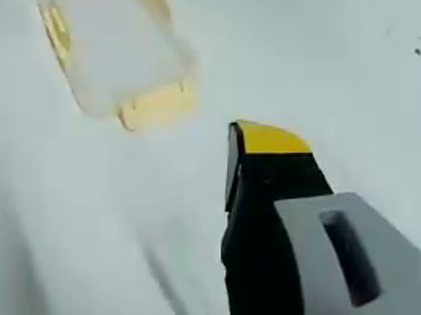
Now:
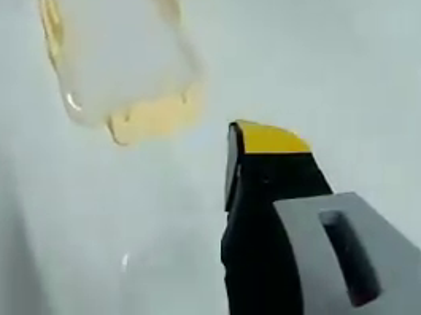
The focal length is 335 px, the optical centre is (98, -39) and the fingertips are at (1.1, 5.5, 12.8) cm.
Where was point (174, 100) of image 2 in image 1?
[173, 88]
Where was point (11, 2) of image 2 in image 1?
[11, 17]
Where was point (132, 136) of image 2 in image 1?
[139, 122]
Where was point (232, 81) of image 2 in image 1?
[223, 73]
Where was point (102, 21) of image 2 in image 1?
[101, 28]
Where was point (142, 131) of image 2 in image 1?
[147, 118]
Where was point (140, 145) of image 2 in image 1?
[147, 131]
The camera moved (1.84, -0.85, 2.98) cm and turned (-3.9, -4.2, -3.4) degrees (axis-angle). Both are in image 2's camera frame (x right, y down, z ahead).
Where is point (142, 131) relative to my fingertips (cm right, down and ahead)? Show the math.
Same point in image 1: (147, 118)
Lens distortion: noticeable, but triangulation still works here
Corrected for the turn = (147, 118) rotated by (3.9, 4.2, 3.4) degrees = (162, 96)
Disparity in y = 96 - 131 = -35 px
Pixels from centre = 96 - (-39) = 135 px
Depth = (focal length × move down - pixels from centre × move ahead) / disparity = (335 × (-0.85) - 135 × 2.98) / (-35) = (-284.75 - 402.3) / (-35) = -687.05 / (-35) = 19.6 cm
Right of the camera ≈ 2.8 cm
Down from the camera ≈ 11.0 cm
From the fingertips = (right, down, depth) - fingertips = (2.8, 11.0, 19.6) - (1.1, 5.5, 12.8) = (1.7, 5.5, 6.8) cm
Between the fingers? no
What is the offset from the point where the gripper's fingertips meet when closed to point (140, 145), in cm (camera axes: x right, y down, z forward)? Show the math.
Same point in image 1: (147, 131)
Lens distortion: noticeable, but triangulation still works here
Corrected for the turn = (147, 131) rotated by (3.9, 4.2, 3.4) degrees = (161, 108)
Disparity in y = 108 - 145 = -37 px
Pixels from centre = 108 - (-39) = 147 px
Depth = (focal length × move down - pixels from centre × move ahead) / disparity = (335 × (-0.85) - 147 × 2.98) / (-37) = (-284.75 - 438.06) / (-37) = -722.81 / (-37) = 19.5 cm
Right of the camera ≈ 2.7 cm
Down from the camera ≈ 12.0 cm
From the fingertips = (right, down, depth) - fingertips = (2.7, 12.0, 19.5) - (1.1, 5.5, 12.8) = (1.6, 6.5, 6.7) cm
Between the fingers? no
